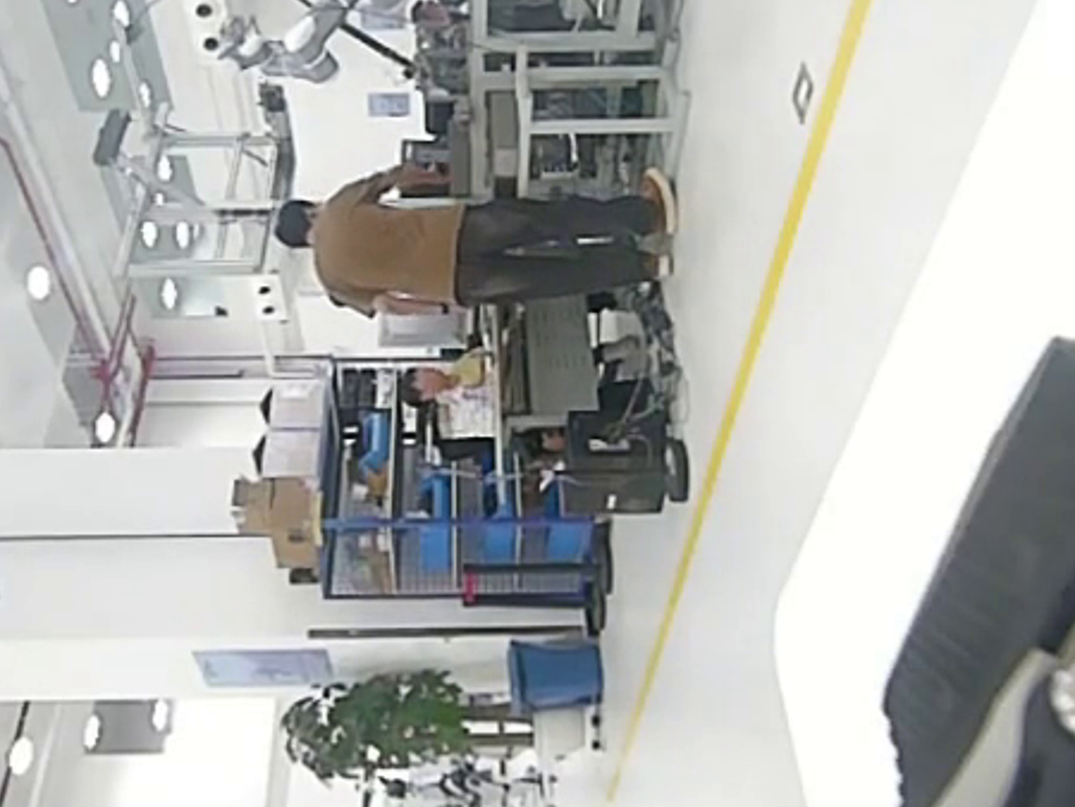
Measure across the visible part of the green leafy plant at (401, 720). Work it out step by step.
Real size ≈ 106.4 cm
Opposite edges: (288, 744), (466, 707)
Size in pixels = √((466 - 288)² + (744 - 707)²) = 182 px
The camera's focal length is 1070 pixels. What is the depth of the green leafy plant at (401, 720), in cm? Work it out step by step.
Depth = focal length × real size / size in pixels = 1070 × 106.4 / 182 = 625.5 cm
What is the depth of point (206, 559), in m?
5.961
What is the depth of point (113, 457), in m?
6.257
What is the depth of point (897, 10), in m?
2.174
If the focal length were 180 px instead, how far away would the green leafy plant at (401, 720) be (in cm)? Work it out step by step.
Depth = focal length × real size / size in pixels = 180 × 106.4 / 182 = 105.2 cm
